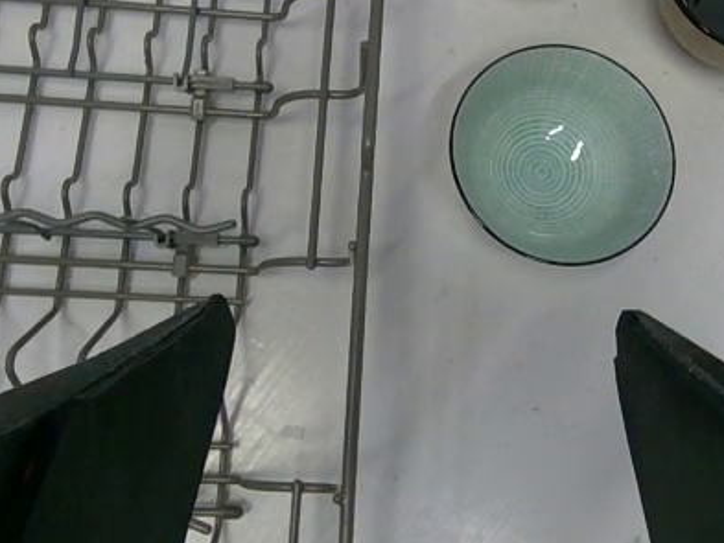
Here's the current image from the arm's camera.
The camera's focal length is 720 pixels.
To place the dish rack at column 104, row 21 at the teal bowl at column 560, row 146, the robot would have to move it horizontally to the right in the image.
The answer for where the teal bowl at column 560, row 146 is vertically in the image relative to the dish rack at column 104, row 21 is down.
